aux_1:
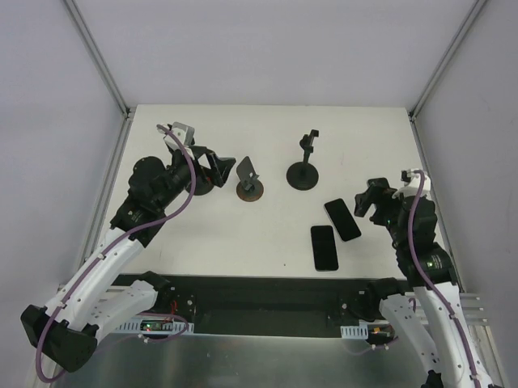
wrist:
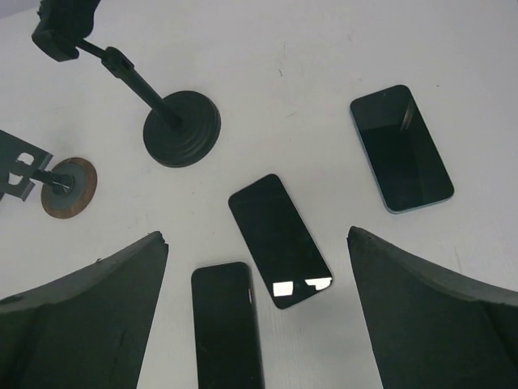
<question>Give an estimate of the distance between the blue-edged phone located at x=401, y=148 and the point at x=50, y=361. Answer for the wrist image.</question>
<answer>35.2 centimetres.</answer>
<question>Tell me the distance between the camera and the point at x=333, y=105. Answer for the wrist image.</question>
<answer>38.8 centimetres.</answer>
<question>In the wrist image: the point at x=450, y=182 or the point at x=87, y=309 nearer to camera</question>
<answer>The point at x=87, y=309.</answer>
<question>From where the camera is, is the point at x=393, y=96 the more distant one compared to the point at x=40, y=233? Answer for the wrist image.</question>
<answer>No.</answer>
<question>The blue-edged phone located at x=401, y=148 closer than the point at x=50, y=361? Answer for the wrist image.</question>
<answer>No.</answer>
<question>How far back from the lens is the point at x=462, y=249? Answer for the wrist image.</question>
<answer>30.8 centimetres.</answer>
